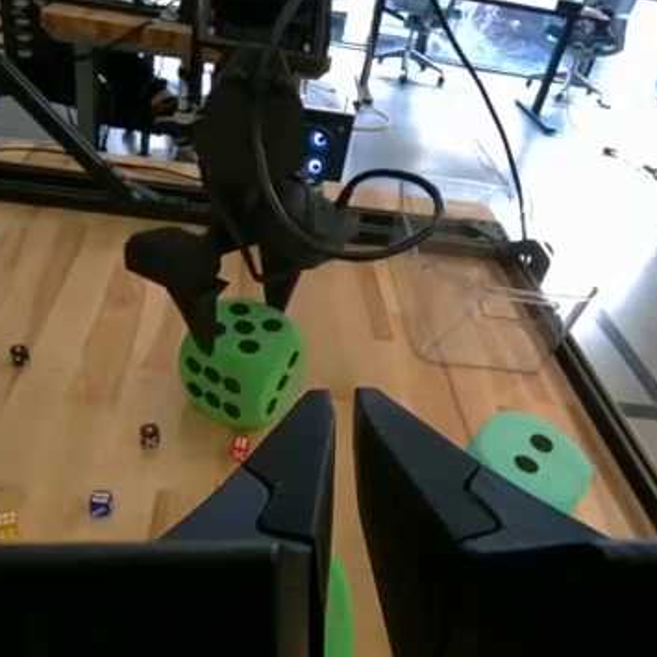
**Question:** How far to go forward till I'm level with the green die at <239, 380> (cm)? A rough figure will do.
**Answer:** 33 centimetres along the approach axis.

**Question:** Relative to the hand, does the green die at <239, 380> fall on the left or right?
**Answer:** Left, no doubt.

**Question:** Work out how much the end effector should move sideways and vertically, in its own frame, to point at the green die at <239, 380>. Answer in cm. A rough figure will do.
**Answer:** Move the gripper 5 centimetres left and 15 centimetres down.

